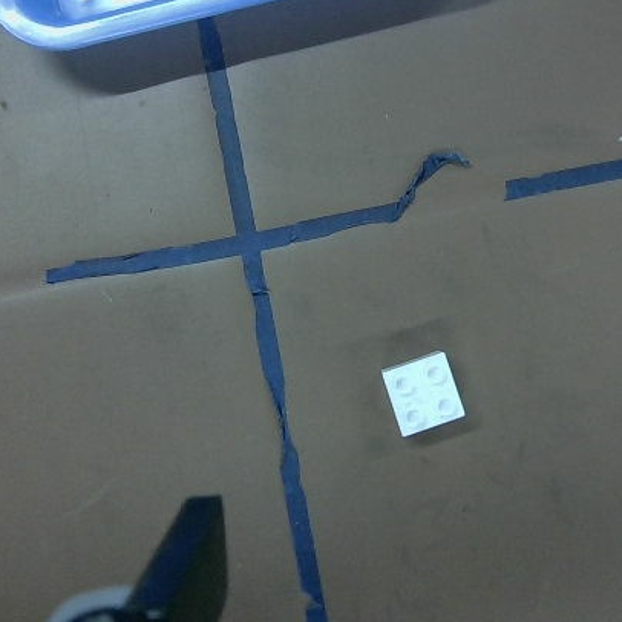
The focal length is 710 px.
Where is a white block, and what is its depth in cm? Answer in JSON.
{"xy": [420, 385], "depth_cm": 33.4}
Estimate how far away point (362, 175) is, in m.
0.362
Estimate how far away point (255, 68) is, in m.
0.365
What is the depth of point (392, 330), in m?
0.355
